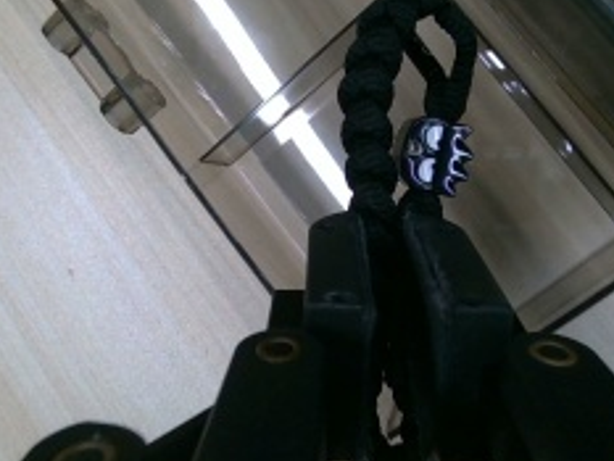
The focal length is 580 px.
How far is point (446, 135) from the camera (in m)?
0.097
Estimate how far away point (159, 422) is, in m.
0.163
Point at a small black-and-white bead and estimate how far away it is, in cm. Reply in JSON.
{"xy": [438, 156], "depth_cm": 9.7}
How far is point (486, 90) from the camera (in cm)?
16.1
